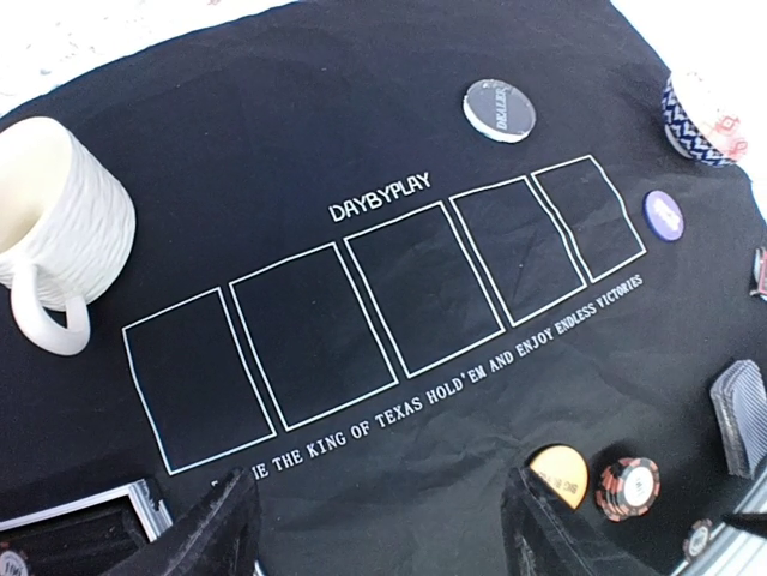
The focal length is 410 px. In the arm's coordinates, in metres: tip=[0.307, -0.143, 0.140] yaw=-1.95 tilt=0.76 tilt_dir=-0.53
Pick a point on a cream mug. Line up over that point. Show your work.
Cream mug: pixel (67, 215)
Going straight down, the gripper lands at: (348, 444)
Gap right in the picture ≈ -0.153 m
Gap up in the picture ≈ 0.104 m
Picture right, in the arm's axes = (cos(yaw), sin(yaw)) = (cos(-1.95), sin(-1.95)) = (-0.370, -0.929)
Picture up, in the arm's axes = (-sin(yaw), cos(yaw)) = (0.929, -0.370)
Move = gap right * picture right + gap up * picture up = -0.153 * (-0.370, -0.929) + 0.104 * (0.929, -0.370) = (0.153, 0.104) m
New position = tip + move = (0.307, -0.143) + (0.153, 0.104) = (0.460, -0.039) m
Length of the move = sqrt(0.153^2 + 0.104^2) = 0.185 m
Lined up before the move (within 0.02 m)? 0.185 >= 0.02, so no
